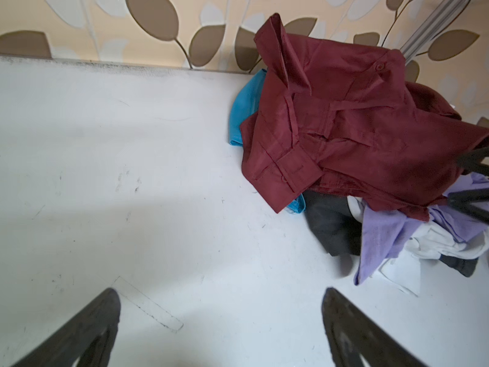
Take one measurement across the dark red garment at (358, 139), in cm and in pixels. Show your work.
Physical size ≈ 24.5 cm
Opposite edges: (342, 195), (386, 48)
Size in the image = √((386 - 342)² + (195 - 48)²) = 153 px
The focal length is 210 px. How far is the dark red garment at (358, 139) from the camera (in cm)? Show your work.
Distance = focal length × physical size / size in the image = 210 × 24.5 / 153 = 33.6 cm
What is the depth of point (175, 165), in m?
0.32
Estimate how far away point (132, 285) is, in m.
0.23
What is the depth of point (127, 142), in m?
0.32
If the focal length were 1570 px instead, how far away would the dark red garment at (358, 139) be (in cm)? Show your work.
Distance = focal length × physical size / size in the image = 1570 × 24.5 / 153 = 251.4 cm
